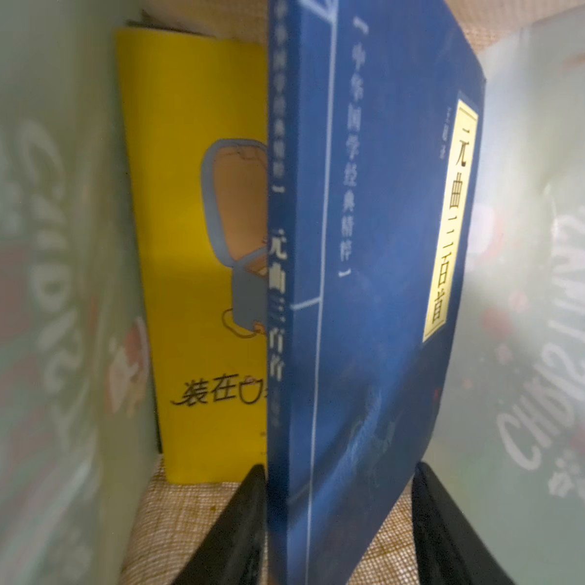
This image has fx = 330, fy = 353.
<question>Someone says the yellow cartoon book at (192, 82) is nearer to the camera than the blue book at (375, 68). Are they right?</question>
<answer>no</answer>
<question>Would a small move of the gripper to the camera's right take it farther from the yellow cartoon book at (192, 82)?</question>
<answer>yes</answer>
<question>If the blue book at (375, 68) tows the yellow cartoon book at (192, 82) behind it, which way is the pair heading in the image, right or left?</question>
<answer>right</answer>
